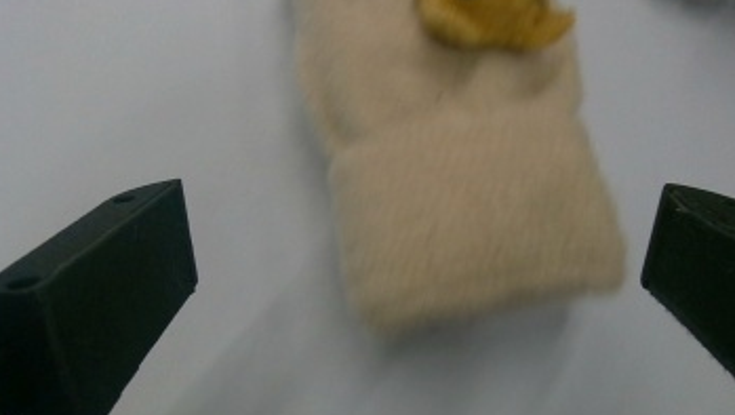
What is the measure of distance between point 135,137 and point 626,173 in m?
0.185

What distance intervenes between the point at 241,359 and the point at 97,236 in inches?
3.28

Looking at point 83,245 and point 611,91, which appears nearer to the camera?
point 83,245

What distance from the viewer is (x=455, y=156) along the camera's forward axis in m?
0.124

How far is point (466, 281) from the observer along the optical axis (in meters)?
0.113

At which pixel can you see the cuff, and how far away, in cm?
(474, 220), 11.7 cm

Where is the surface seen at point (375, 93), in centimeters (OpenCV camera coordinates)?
(0.3, -3.3, 13.4)

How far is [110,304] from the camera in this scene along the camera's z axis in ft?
0.214

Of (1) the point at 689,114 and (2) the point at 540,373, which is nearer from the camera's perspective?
(2) the point at 540,373

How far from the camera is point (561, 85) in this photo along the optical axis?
14.1 centimetres

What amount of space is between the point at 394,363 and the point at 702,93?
18.1 centimetres

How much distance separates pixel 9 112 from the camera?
0.164m

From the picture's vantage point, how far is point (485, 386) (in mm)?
139

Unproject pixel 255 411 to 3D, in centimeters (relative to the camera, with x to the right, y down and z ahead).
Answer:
(-3.2, 5.8, 13.1)

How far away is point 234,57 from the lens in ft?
0.599

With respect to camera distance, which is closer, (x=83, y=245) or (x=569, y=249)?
(x=83, y=245)

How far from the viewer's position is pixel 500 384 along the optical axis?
0.460 ft

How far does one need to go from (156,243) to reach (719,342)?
89 millimetres
